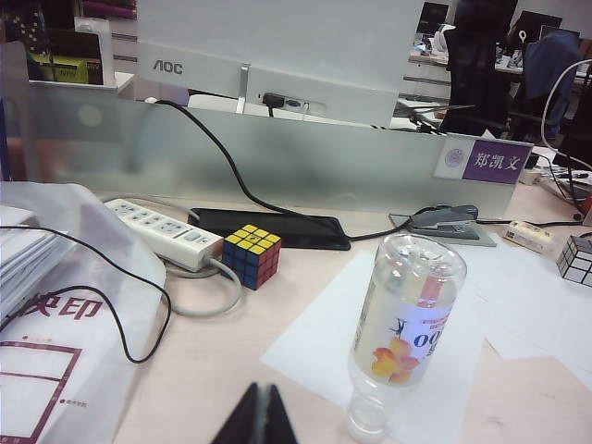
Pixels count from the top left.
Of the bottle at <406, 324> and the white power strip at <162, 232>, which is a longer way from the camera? Farther: the white power strip
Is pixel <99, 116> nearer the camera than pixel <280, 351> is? No
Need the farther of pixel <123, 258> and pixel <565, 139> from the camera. That's pixel <565, 139>.
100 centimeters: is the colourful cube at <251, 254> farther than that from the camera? No
